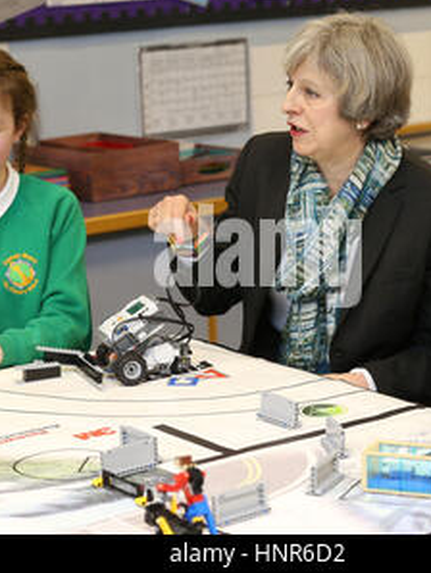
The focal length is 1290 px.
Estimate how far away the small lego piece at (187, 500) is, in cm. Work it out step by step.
Endpoints: (163, 482), (217, 533)
True span ≈ 8.0 cm
Span in pixels = √((217 - 163)² + (533 - 482)²) = 74 px
Depth = focal length × true span / span in pixels = 1290 × 8.0 / 74 = 139.5 cm
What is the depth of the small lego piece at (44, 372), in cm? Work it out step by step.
Endpoints: (22, 374), (61, 368)
True span ≈ 6.1 cm
Span in pixels = √((61 - 22)² + (374 - 368)²) = 39 px
Depth = focal length × true span / span in pixels = 1290 × 6.1 / 39 = 201.8 cm
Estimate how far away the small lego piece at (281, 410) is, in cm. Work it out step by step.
Endpoints: (258, 411), (299, 411)
True span ≈ 5.7 cm
Span in pixels = 299 - 258 = 41 px
Depth = focal length × true span / span in pixels = 1290 × 5.7 / 41 = 179.3 cm
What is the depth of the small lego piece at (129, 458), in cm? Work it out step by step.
Endpoints: (100, 466), (158, 450)
True span ≈ 7.2 cm
Span in pixels = √((158 - 100)² + (466 - 450)²) = 60 px
Depth = focal length × true span / span in pixels = 1290 × 7.2 / 60 = 154.8 cm
